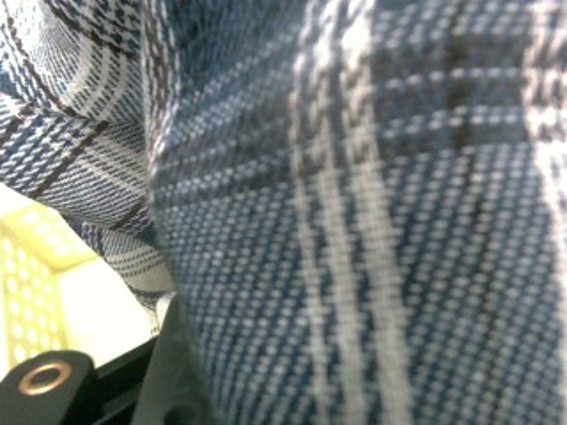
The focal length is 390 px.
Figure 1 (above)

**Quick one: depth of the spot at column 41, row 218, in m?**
0.285 m

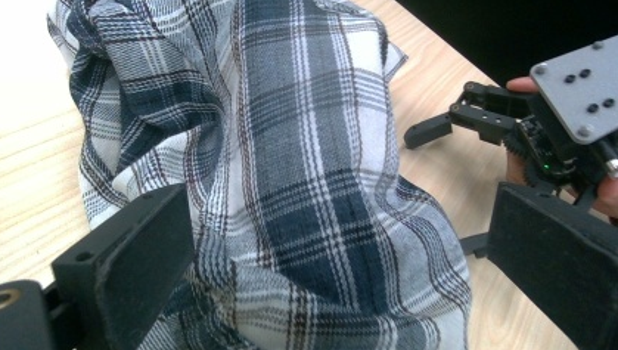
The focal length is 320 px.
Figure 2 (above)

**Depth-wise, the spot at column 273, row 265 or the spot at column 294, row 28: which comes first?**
The spot at column 273, row 265

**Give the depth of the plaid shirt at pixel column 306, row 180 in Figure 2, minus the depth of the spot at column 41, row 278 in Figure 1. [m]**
-0.179 m

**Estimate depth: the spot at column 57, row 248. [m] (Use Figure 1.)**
0.299 m

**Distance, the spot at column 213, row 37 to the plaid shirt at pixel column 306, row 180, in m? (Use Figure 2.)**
0.092 m

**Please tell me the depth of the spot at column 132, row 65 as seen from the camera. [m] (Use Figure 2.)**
0.140 m

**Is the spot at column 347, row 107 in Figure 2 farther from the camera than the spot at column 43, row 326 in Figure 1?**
No

